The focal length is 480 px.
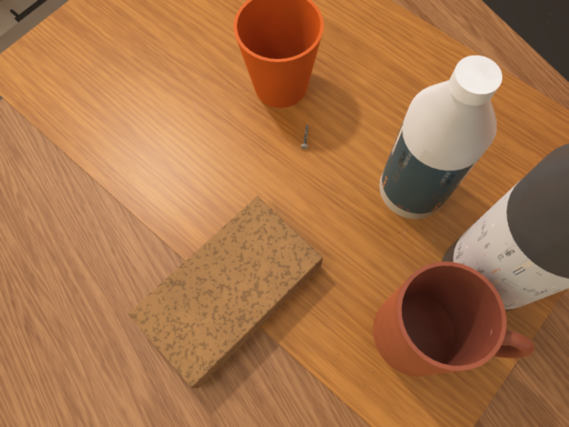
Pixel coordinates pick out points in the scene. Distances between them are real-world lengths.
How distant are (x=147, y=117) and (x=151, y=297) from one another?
0.670 ft

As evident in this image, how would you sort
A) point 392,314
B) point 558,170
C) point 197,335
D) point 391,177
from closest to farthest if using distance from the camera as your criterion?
point 558,170, point 392,314, point 197,335, point 391,177

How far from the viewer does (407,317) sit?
1.416 ft

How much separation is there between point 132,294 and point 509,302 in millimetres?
326

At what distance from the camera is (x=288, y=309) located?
0.440 metres

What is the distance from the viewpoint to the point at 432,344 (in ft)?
1.388

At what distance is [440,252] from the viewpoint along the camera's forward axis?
456 mm

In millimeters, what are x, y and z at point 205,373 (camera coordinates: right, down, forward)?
(-65, 131, 392)

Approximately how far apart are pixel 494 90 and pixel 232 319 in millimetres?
265

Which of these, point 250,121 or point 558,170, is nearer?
point 558,170

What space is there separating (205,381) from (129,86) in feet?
1.059

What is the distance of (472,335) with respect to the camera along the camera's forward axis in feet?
1.243

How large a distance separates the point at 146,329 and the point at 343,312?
0.173 meters

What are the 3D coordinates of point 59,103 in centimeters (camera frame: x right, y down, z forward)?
(-24.5, -12.0, 52.3)

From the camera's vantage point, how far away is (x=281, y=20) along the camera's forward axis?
1.580ft

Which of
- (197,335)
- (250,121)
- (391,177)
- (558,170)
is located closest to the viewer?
(558,170)

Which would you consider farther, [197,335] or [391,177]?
[391,177]

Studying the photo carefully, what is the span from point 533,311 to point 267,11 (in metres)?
0.376

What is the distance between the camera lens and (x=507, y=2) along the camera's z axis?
134.2 centimetres

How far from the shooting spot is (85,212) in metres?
0.480

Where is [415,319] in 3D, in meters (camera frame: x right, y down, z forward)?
(0.117, 0.095, 0.431)

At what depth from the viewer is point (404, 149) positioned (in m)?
0.381
